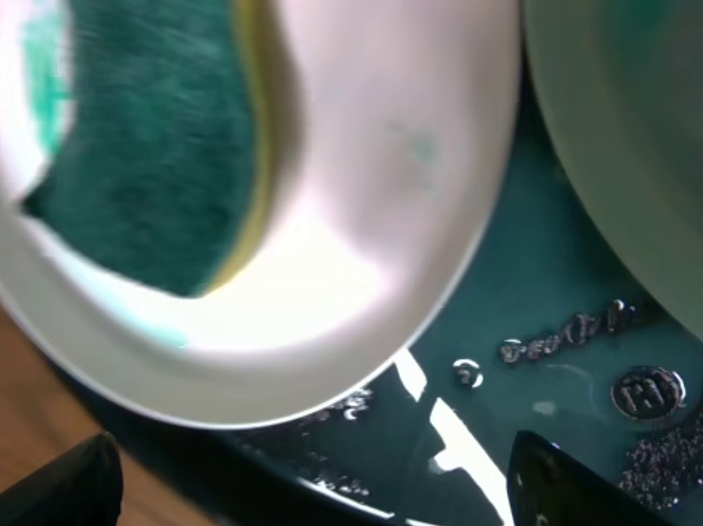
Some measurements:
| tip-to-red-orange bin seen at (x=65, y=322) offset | not visible |
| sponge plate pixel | (x=344, y=255) |
